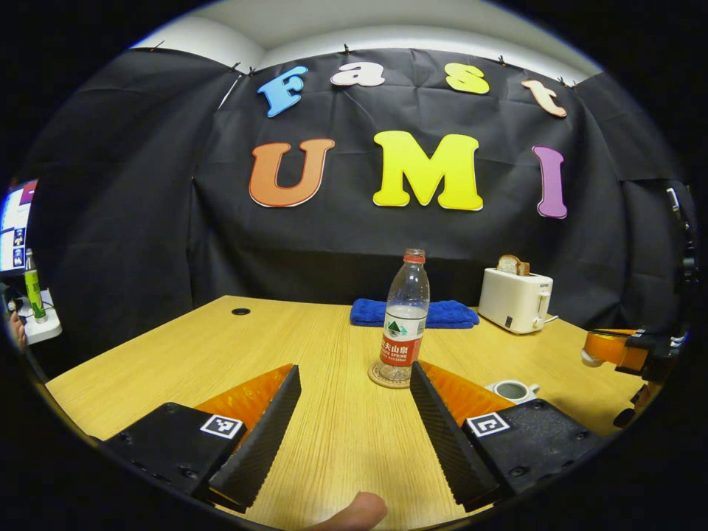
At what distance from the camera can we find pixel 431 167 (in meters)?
0.59

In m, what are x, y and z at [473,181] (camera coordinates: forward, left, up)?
(0.579, -0.347, 0.282)

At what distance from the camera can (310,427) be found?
19.0 cm

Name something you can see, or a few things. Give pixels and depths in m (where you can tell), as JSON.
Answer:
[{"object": "teapot lid", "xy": [591, 359]}, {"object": "round coaster", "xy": [381, 380], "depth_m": 0.288}, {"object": "white toaster", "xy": [515, 298], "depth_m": 0.440}, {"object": "clear water bottle", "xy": [405, 313]}, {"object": "wooden table", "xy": [330, 428], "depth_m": 0.192}, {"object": "small white teapot", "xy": [514, 389]}]

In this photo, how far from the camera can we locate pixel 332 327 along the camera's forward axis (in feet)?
1.62

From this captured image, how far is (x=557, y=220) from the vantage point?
0.53 m

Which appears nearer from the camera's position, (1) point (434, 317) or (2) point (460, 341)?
(2) point (460, 341)

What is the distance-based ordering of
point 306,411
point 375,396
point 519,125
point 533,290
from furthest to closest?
point 519,125
point 533,290
point 375,396
point 306,411

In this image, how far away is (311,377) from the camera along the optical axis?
0.30 m

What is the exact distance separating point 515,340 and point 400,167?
1.947 ft

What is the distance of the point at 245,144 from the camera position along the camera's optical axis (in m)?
0.66

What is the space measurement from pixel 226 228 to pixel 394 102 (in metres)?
0.74

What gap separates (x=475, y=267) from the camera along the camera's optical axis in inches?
23.96

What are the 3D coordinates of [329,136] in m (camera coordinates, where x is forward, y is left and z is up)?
(0.643, 0.082, 0.474)

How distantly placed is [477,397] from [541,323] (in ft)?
1.69

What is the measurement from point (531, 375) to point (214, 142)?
3.815 feet

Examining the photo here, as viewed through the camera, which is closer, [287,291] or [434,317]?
[434,317]

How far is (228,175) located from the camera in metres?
0.66
